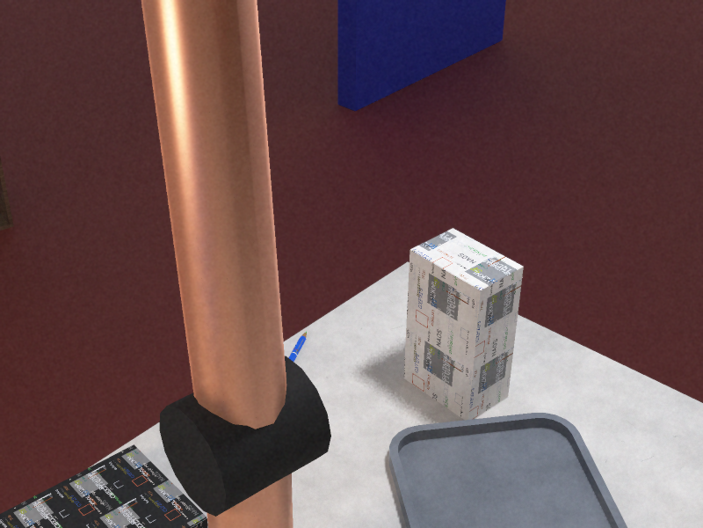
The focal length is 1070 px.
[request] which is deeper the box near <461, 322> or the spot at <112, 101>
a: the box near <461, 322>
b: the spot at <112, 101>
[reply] b
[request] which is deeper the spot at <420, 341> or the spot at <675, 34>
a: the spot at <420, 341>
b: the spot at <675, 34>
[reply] b
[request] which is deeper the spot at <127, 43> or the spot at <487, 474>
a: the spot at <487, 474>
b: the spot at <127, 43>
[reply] b
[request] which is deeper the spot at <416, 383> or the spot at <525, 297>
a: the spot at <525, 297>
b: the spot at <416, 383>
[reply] a
